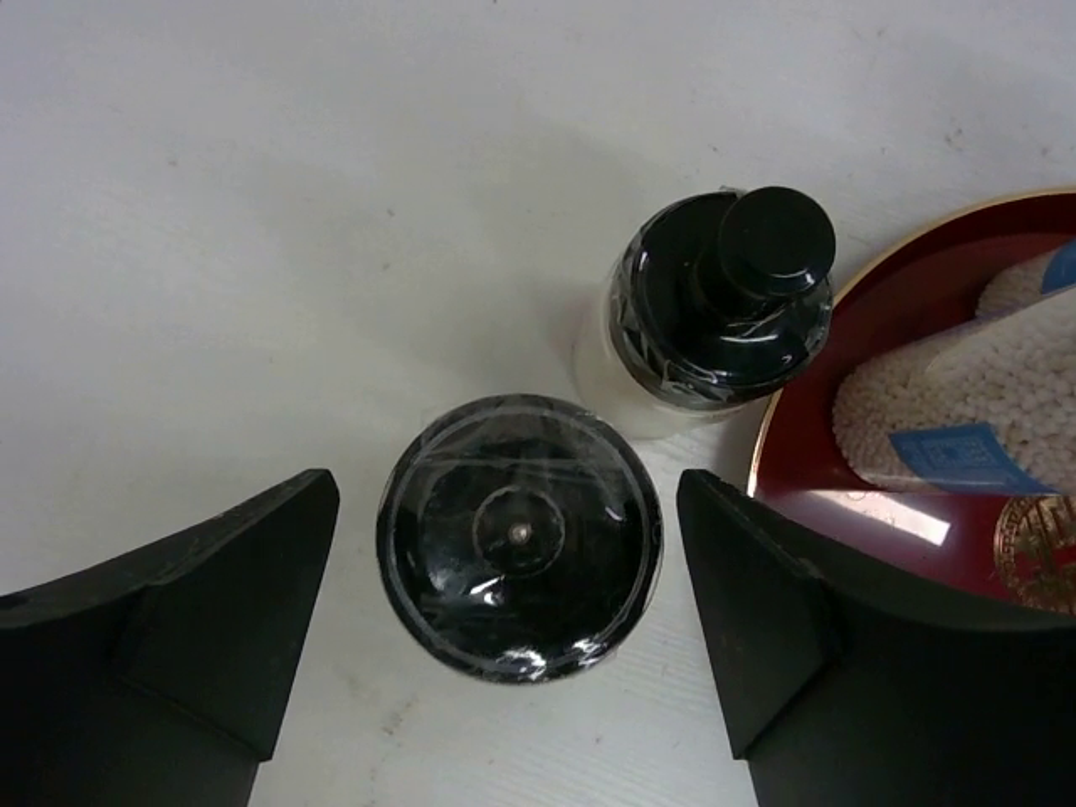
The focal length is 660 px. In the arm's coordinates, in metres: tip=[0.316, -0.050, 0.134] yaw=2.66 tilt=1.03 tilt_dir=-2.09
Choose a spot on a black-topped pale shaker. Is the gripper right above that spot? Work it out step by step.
Black-topped pale shaker: pixel (518, 535)
Going straight down, the gripper lands at: (504, 485)
Gap right in the picture ≈ 0.002 m
Gap up in the picture ≈ -0.011 m
Picture right, in the arm's axes = (cos(yaw), sin(yaw)) = (cos(2.66), sin(2.66)) = (-0.886, 0.463)
Picture up, in the arm's axes = (-sin(yaw), cos(yaw)) = (-0.463, -0.886)
Move = gap right × picture right + gap up × picture up = 0.002 × (-0.886, 0.463) + (-0.011) × (-0.463, -0.886) = (0.003, 0.011) m
Goal = tip + move = (0.316, -0.050) + (0.003, 0.011) = (0.319, -0.039) m
Length of the move = √(0.003² + 0.011²) = 0.011 m
Lined up (within 0.02 m)? 0.011 < 0.02, so yes
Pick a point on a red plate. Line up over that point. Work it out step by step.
Red plate: pixel (789, 429)
Going straight down, the gripper lands at: (504, 485)
Gap right in the picture ≈ 0.123 m
Gap up in the picture ≈ 0.027 m
Picture right, in the arm's axes = (cos(yaw), sin(yaw)) = (cos(2.66), sin(2.66)) = (-0.886, 0.463)
Picture up, in the arm's axes = (-sin(yaw), cos(yaw)) = (-0.463, -0.886)
Move = gap right × picture right + gap up × picture up = 0.123 × (-0.886, 0.463) + 0.027 × (-0.463, -0.886) = (-0.121, 0.033) m
Goal = tip + move = (0.316, -0.050) + (-0.121, 0.033) = (0.195, -0.017) m
Length of the move = √((-0.121)² + 0.033²) = 0.125 m
Already lined up (within 0.02 m)? 0.125 ≥ 0.02, so no
